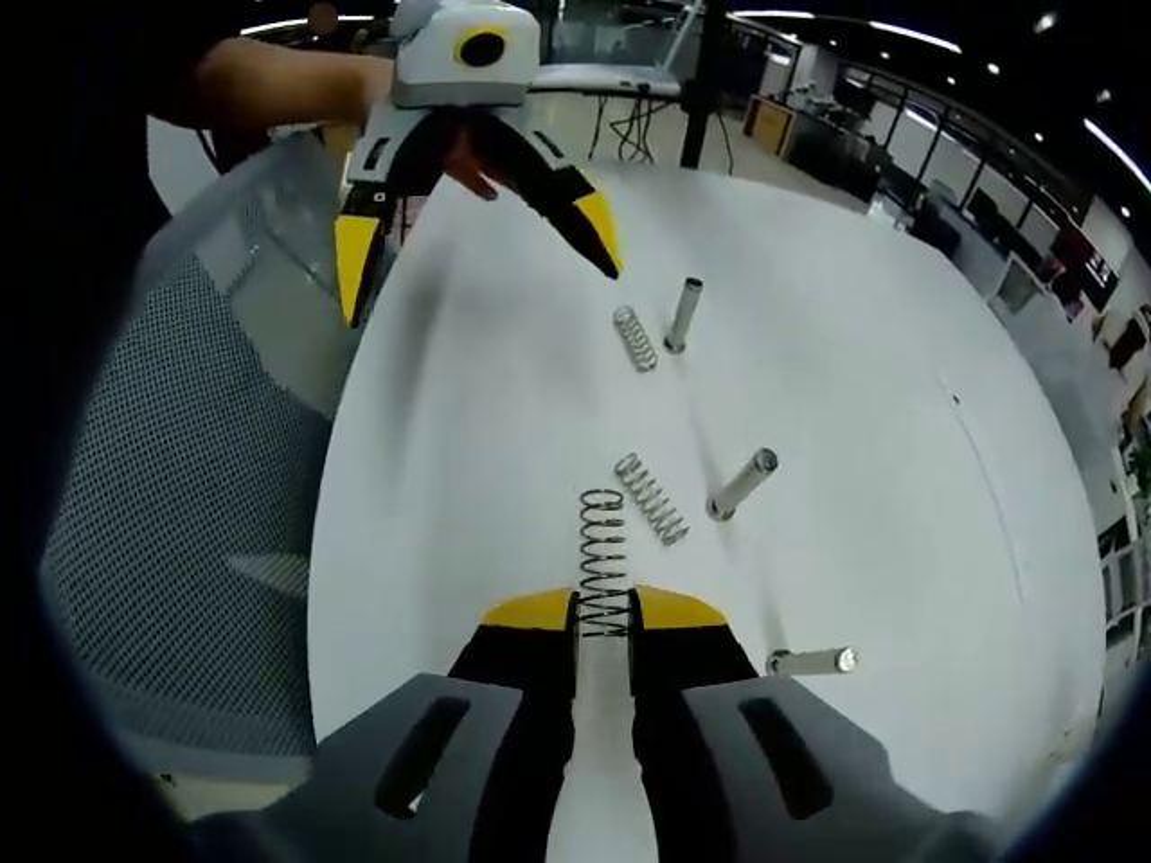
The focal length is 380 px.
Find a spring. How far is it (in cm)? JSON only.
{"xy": [666, 520], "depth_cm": 19.4}
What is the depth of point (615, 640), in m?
0.16
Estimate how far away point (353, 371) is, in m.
0.23
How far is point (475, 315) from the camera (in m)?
0.27
